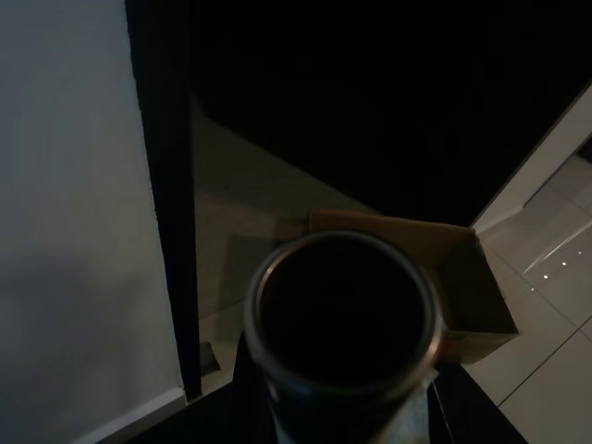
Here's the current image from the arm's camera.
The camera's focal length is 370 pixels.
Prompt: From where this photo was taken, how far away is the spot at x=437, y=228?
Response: 90.6cm

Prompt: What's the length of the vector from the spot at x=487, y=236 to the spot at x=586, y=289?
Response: 31.2cm

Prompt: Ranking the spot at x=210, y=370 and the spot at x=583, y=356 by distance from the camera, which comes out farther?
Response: The spot at x=583, y=356

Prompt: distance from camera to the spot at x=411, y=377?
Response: 6.4cm

